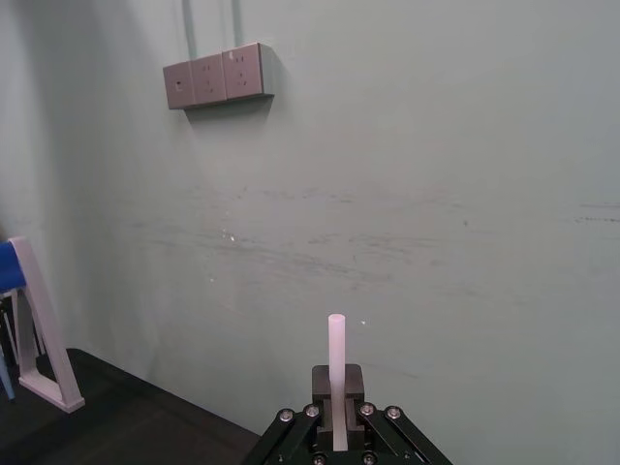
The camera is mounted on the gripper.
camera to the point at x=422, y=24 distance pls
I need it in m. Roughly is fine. 0.56 m
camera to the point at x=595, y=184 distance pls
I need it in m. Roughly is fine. 0.49 m
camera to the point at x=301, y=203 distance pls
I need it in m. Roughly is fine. 0.74 m
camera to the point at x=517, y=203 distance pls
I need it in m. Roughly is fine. 0.54 m
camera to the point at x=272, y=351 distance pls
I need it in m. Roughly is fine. 0.87 m
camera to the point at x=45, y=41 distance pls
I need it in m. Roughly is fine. 1.09 m
